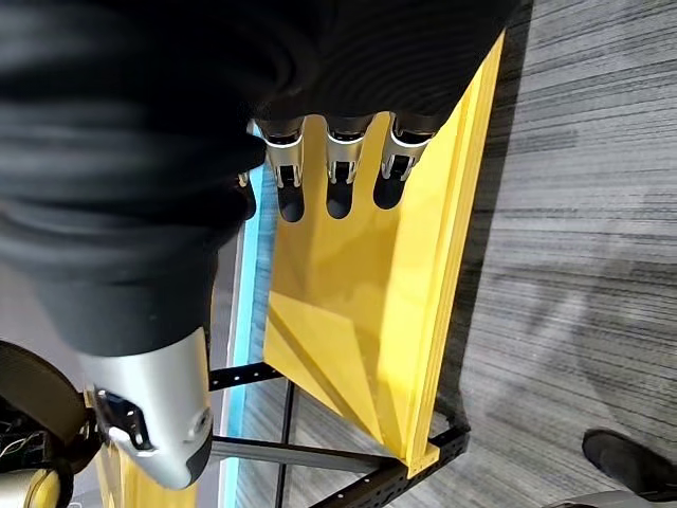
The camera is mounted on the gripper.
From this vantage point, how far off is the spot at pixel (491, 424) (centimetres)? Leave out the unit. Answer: 57.6
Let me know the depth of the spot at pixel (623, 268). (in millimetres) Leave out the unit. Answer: 455
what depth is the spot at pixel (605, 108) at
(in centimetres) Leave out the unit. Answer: 46.5
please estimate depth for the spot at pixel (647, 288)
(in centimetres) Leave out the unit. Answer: 43.6
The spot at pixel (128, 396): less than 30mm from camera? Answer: No
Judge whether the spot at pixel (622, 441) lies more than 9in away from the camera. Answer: Yes
